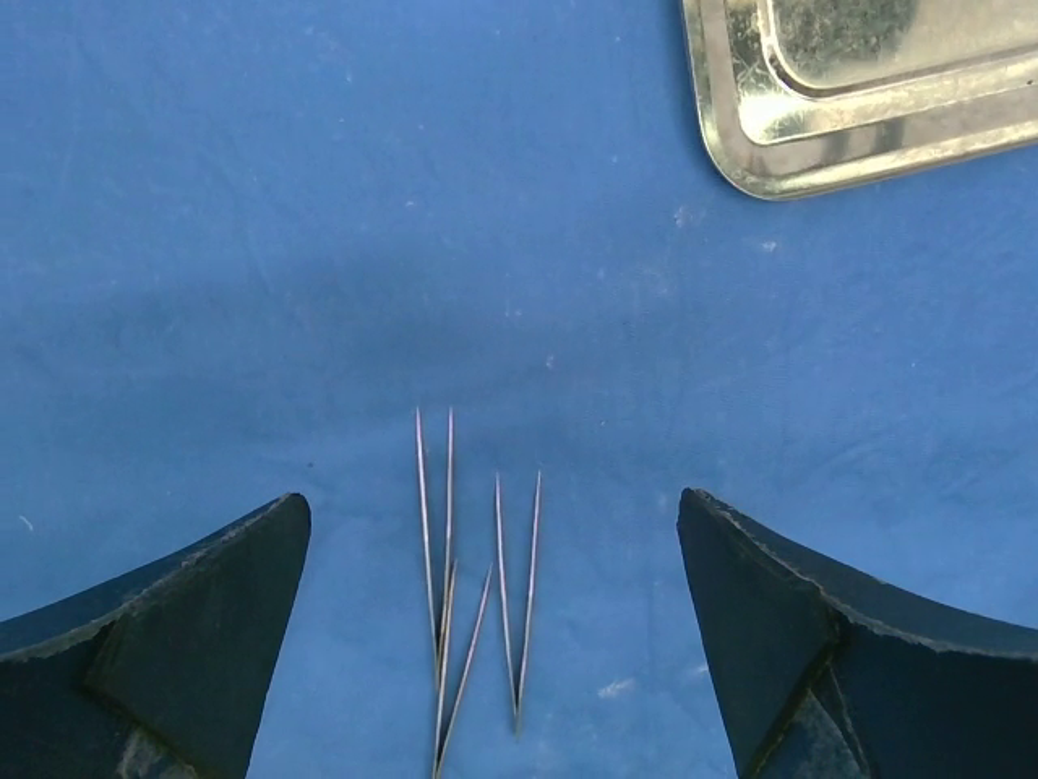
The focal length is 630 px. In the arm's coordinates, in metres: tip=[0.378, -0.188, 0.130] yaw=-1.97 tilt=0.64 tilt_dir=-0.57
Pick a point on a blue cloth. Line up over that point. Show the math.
Blue cloth: at (297, 223)
Spot straight below the gripper: (471, 402)
Gap right in the picture: about -0.062 m
Gap up in the picture: about 0.067 m
Picture right, in the arm's axes = (cos(yaw), sin(yaw)) = (cos(-1.97), sin(-1.97)) = (-0.389, -0.921)
Picture up, in the arm's axes = (-sin(yaw), cos(yaw)) = (0.921, -0.389)
Move = gap right * picture right + gap up * picture up = -0.062 * (-0.389, -0.921) + 0.067 * (0.921, -0.389) = (0.086, 0.031) m
Target = tip + move = (0.378, -0.188) + (0.086, 0.031) = (0.464, -0.157) m
Length of the move = sqrt(0.086^2 + 0.031^2) = 0.091 m
Lined up to begin with (within 0.02 m)? 0.091 >= 0.02, so no
